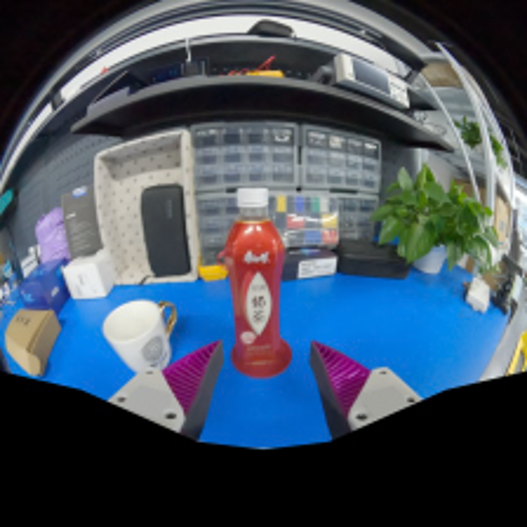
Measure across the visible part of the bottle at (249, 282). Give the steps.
True size ≈ 5.3 cm
Endpoints: (230, 284), (277, 281)
Size in pixels = √((277 - 230)² + (284 - 281)²) = 47 px
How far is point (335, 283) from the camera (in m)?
0.46
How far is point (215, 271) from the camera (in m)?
0.47
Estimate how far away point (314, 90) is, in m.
0.30
